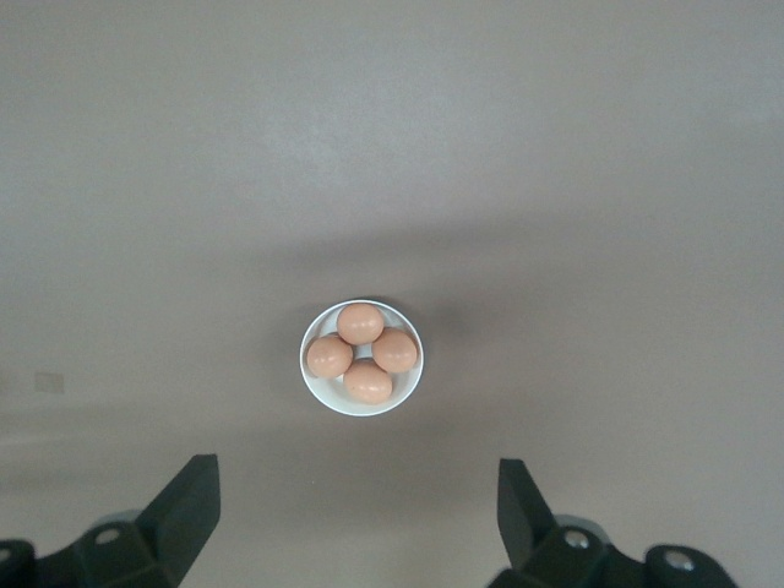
left/right + up/down from the gripper's centerline to the top egg at column 360, row 321
-> Left: 0.019m; up: 0.001m.
What's the depth of the white bowl at column 331, row 391 in this frame?
A. 2.752m
B. 0.856m
C. 1.535m
D. 0.478m
-> D
What's the left-right separation from the fingertips to the white bowl at column 331, row 391?
A. right: 0.050m
B. left: 0.050m
-> B
From fingertips to the orange-brown egg at column 331, row 355, what's the distance?
A. 0.295m
B. 0.173m
C. 0.504m
-> A
Measured only along the gripper's pointing direction, how far away from the fingertips is the top egg at column 360, row 321?
A. 0.869m
B. 0.292m
C. 0.504m
-> B
